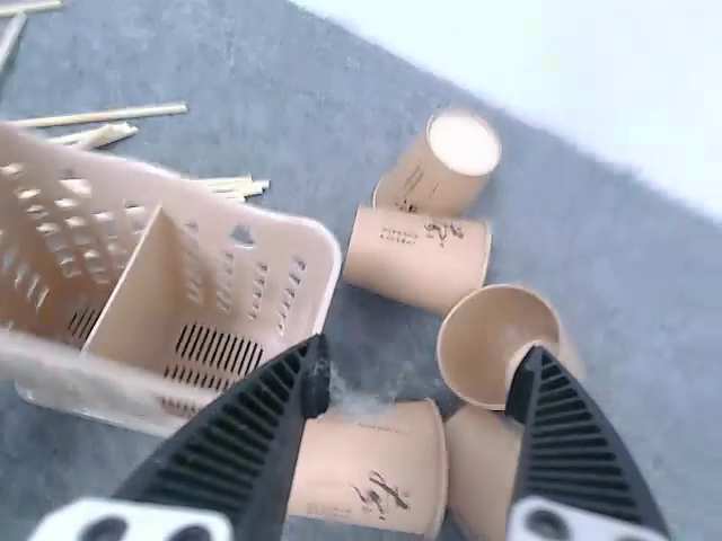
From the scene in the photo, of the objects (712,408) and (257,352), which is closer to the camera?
(257,352)

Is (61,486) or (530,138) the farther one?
(530,138)

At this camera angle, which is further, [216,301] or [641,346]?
[641,346]

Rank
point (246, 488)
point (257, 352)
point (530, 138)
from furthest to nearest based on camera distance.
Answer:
1. point (530, 138)
2. point (257, 352)
3. point (246, 488)

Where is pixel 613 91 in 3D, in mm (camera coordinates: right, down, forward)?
(229, -154, 459)

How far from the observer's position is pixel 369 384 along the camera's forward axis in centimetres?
33.7

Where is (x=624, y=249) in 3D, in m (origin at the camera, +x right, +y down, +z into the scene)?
(0.232, -0.012, 0.445)

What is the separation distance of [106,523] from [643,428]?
0.399 meters

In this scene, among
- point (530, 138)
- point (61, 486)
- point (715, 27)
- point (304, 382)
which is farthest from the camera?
point (530, 138)

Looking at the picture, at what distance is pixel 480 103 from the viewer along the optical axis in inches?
18.85

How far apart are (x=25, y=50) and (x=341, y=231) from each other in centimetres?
27.7

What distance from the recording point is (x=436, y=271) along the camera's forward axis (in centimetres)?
32.6

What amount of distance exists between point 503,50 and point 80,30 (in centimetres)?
35.9

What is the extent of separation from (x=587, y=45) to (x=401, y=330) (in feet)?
0.969

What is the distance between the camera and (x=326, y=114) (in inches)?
16.88

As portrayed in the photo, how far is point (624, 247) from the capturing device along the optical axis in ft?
1.465

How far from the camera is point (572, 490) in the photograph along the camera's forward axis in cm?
8.2

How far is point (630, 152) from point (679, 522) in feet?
1.064

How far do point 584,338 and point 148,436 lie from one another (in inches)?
12.43

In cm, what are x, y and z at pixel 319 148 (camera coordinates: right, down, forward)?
(-2.9, -9.3, 41.2)

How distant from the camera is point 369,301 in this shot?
363 millimetres

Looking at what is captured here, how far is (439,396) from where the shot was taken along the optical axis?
34.5cm

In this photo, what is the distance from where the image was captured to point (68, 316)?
321 millimetres
